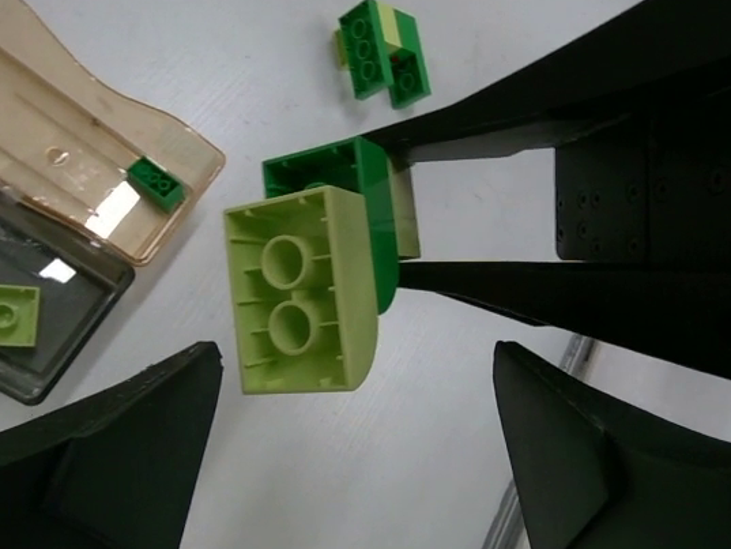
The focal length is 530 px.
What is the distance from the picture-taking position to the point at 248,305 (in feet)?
0.442

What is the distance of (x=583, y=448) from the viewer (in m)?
0.081

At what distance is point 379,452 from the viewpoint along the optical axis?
1.277 feet

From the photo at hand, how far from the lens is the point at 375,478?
1.261 feet

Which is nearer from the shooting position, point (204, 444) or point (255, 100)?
point (204, 444)

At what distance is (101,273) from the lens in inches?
12.58

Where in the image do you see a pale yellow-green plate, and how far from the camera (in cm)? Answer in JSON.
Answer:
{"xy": [2, 315], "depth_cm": 28.0}

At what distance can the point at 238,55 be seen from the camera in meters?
0.385

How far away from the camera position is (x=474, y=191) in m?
0.467

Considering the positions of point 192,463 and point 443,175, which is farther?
point 443,175

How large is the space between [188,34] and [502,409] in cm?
34.6

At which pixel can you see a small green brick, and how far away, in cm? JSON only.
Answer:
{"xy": [155, 183], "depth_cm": 33.0}

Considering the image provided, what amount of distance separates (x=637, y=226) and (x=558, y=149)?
50 mm

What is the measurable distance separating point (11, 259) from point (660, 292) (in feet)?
1.067

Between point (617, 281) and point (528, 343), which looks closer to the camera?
point (617, 281)

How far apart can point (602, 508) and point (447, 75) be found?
450 mm

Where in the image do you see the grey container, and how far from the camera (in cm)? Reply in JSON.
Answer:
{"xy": [86, 300], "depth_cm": 31.7}

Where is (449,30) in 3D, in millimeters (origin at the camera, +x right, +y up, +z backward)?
(76, 217, -480)

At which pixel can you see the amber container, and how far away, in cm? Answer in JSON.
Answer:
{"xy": [30, 109], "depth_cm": 31.8}

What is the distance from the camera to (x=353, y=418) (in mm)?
384

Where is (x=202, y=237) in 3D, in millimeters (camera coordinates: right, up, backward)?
(-108, 24, -355)
